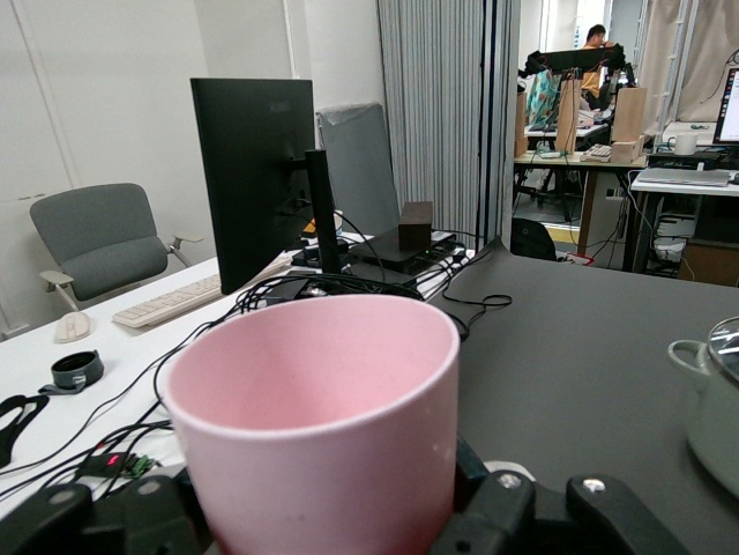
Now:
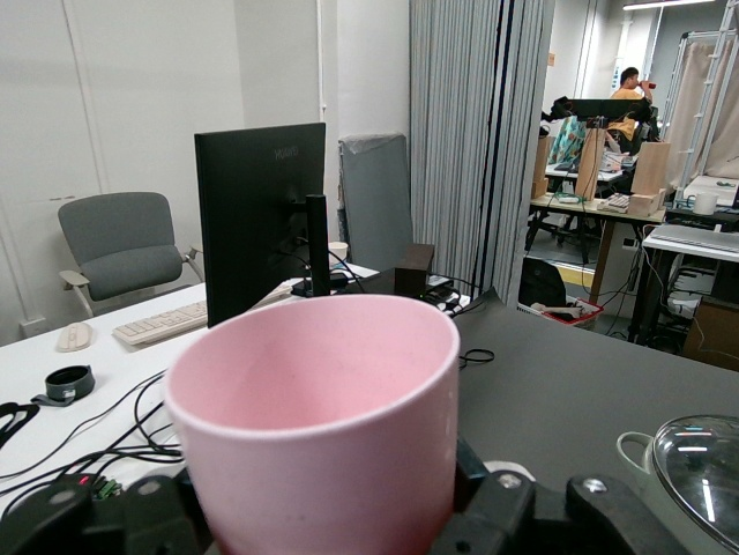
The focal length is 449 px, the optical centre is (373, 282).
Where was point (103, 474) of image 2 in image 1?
[133, 452]
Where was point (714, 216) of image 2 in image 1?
[695, 156]
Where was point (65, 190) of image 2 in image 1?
[33, 187]
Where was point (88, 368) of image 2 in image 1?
[95, 353]
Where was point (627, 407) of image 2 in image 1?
[653, 331]
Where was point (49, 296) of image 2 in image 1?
[30, 301]
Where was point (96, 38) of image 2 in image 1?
[46, 21]
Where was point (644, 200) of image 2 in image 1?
[626, 147]
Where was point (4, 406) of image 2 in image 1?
[10, 400]
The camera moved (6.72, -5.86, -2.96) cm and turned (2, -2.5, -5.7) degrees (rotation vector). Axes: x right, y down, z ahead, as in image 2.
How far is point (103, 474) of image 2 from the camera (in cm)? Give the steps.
Match in image 1: (133, 452)
Lens distortion: small
Without the rotation = (133, 452) rotated by (-2, 2.5, 5.7) degrees = (139, 442)
Shift in x = 139 - 103 = 36 px
Pixels from centre = 139 - 373 = -234 px
Depth = (focal length * move right - pixels from centre * move ahead) / shift = (449 * 6.72 - (-234) * (-2.96)) / 36 = (3017.28 - 692.64) / 36 = 2324.64 / 36 = 64.6 cm
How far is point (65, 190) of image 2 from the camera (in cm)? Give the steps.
Match in image 1: (33, 187)
Lens distortion: small
Without the rotation = (33, 187) rotated by (-2, 2.5, 5.7) degrees = (75, 175)
Shift in y = 175 - 190 = -15 px
Pixels from centre = 175 - 282 = -107 px
Depth = (focal length * move down - pixels from centre * move ahead) / shift = (449 * (-5.86) - (-107) * (-2.96)) / (-15) = (-2631.14 - 316.72) / (-15) = -2947.86 / (-15) = 196.5 cm
